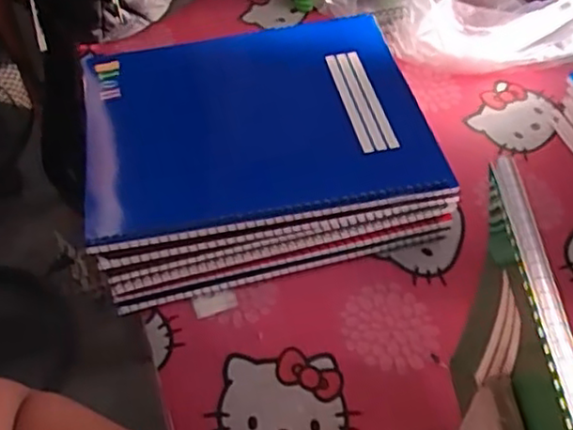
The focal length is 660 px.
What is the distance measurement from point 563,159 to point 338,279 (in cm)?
22.6

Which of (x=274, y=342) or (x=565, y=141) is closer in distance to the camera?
(x=274, y=342)

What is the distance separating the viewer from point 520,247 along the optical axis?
0.843 ft

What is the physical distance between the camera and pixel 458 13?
568 mm

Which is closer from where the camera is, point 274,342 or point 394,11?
point 274,342

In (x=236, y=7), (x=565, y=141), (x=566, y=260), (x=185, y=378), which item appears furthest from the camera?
(x=236, y=7)

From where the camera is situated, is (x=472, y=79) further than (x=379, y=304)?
Yes

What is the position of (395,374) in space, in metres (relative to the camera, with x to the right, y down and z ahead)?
(0.071, 0.103, 0.448)

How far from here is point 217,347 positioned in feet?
1.512

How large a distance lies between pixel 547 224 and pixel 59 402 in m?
0.371

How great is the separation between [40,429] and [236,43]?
13.92 inches

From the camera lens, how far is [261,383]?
0.444 meters

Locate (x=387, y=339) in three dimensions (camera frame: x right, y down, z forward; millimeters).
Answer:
(68, 84, 461)

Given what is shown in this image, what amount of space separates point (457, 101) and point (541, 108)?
7.2 cm

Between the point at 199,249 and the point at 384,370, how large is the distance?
0.478 feet

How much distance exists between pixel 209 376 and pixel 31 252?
126.1 centimetres

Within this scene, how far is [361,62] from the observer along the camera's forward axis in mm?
554

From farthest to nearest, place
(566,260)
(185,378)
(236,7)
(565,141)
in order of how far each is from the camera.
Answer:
(236,7)
(565,141)
(566,260)
(185,378)

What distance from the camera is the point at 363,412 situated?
432 millimetres

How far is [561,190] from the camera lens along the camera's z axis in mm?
539

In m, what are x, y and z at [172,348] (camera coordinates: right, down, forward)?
(-0.079, 0.091, 0.460)

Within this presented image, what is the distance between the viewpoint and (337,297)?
0.481m

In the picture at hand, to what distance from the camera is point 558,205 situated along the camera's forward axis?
0.528m
